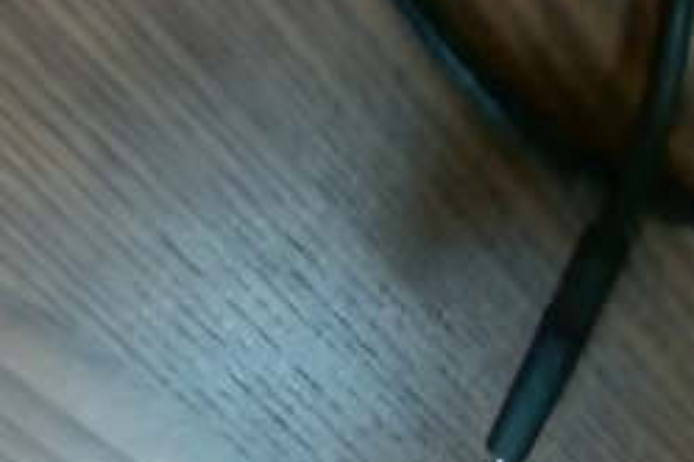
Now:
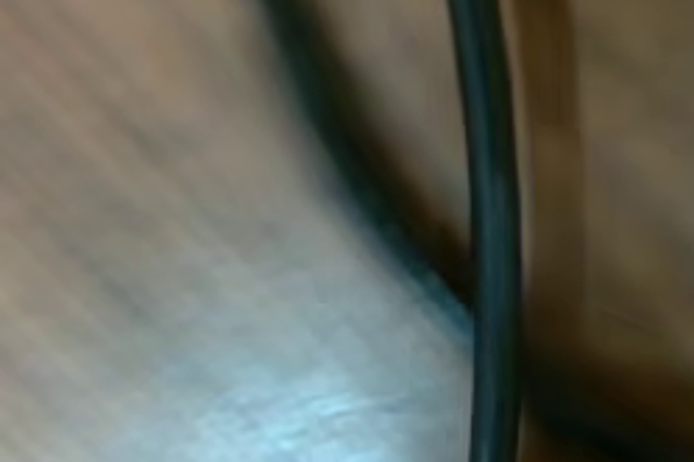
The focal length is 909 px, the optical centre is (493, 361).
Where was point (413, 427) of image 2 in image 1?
[423, 156]
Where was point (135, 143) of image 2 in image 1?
out of view
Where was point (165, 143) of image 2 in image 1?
out of view
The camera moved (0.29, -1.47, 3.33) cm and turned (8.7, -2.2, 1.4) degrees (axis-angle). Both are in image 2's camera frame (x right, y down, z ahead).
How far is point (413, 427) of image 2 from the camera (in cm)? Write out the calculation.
Match in image 1: (423, 156)
Lens distortion: small
Corrected for the turn = (423, 156) rotated by (-8.7, 2.2, -1.4) degrees = (456, 299)
Shift in y = 299 - 427 = -128 px
Pixels from centre = 299 - 361 = -62 px
Depth = (focal length · move down - pixels from centre · move ahead) / shift = (909 · (-1.47) - (-62) · 3.33) / (-128) = (-1336.23 - (-206.46)) / (-128) = -1129.77 / (-128) = 8.8 cm
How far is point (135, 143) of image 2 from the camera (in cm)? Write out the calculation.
Match in image 1: out of view, so can't triangulate
Depth ≈ 8.4 cm
